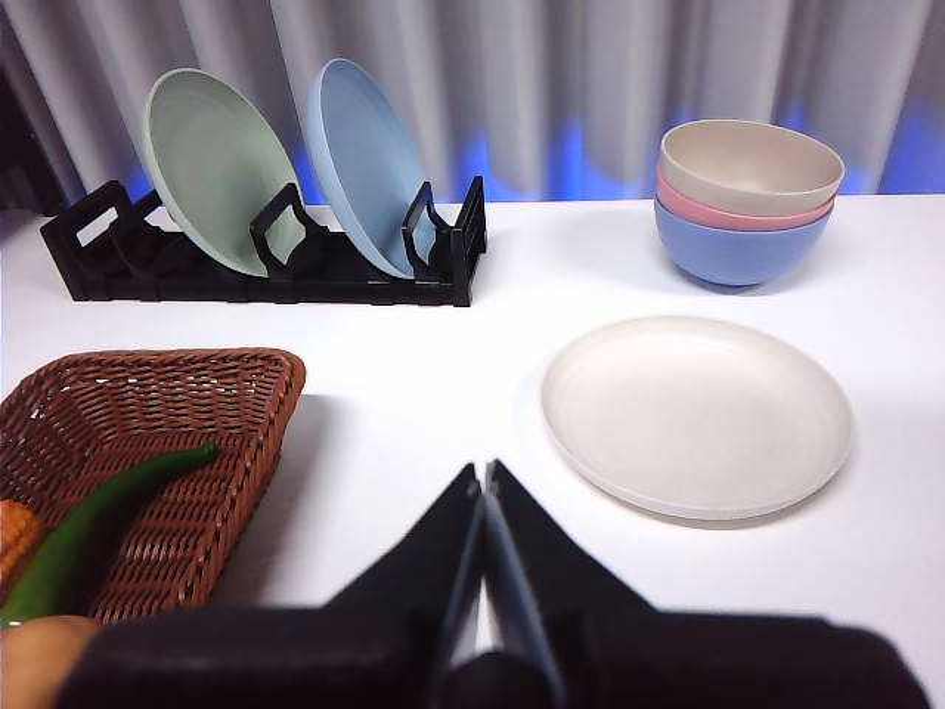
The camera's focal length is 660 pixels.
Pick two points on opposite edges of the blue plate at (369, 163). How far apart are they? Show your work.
Actual size ~ 19.1 cm
Opposite edges: (329, 62), (411, 278)
Apparent size = sqrt((411 - 329)**2 + (278 - 62)**2) = 231 px
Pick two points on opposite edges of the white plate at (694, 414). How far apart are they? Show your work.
Actual size ~ 19.4 cm
Opposite edges: (542, 406), (853, 432)
Apparent size = sqrt((853 - 542)**2 + (432 - 406)**2) = 312 px
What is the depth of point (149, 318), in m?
0.621
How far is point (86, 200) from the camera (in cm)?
65.4
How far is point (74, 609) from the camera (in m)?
0.348
